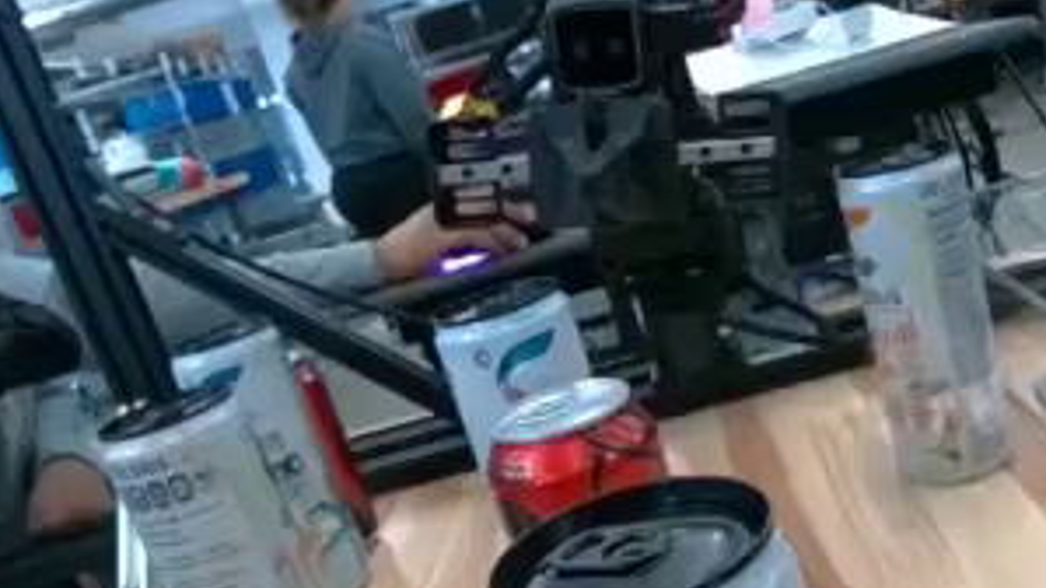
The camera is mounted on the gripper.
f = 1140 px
gripper aperture needed for the silver can @ (904, 194)?
Answer: 0.054 m
Can you measure the silver can @ (904, 194) to the red can @ (578, 435)?
Answer: 0.202 m
For the red can @ (578, 435) and the silver can @ (904, 194), which is farther from the camera?
Answer: The silver can
Can you estimate how long the silver can @ (904, 194) is?
Answer: 0.156 m
